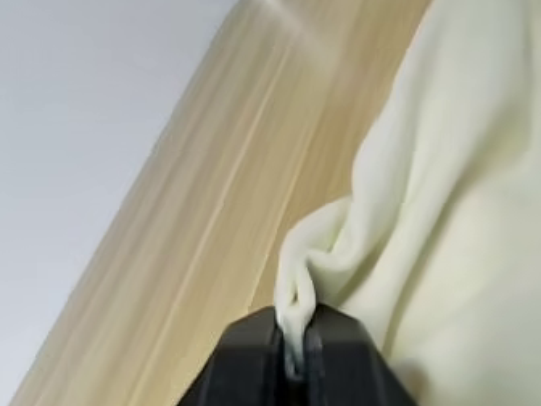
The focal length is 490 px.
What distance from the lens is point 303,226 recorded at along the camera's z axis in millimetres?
101

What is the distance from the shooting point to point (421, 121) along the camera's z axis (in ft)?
0.404

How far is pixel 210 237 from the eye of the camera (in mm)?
393

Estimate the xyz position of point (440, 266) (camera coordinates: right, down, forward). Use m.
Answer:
(0.038, 0.014, 0.108)

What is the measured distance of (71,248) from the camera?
640mm

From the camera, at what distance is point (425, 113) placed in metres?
0.125

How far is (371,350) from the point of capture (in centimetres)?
6.9

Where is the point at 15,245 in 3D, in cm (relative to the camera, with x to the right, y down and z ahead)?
(-31.2, 5.4, 60.1)

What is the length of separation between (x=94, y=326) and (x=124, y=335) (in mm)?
101

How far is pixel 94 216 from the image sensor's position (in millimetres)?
674

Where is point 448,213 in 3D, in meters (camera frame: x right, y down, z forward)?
(0.042, 0.003, 0.115)

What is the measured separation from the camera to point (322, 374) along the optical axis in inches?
2.60

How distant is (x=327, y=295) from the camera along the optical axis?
0.094 m
